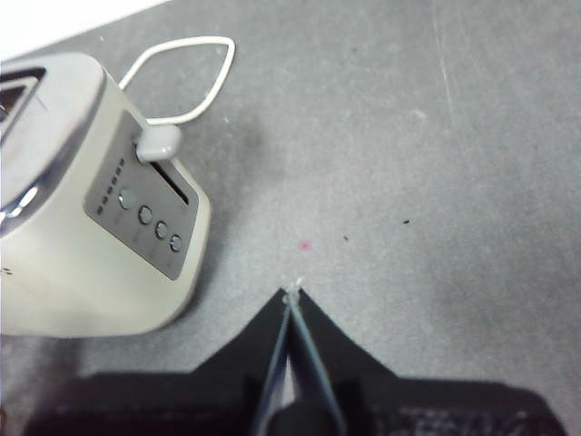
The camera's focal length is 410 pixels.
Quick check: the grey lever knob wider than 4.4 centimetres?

No

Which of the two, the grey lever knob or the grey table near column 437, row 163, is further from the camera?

grey table

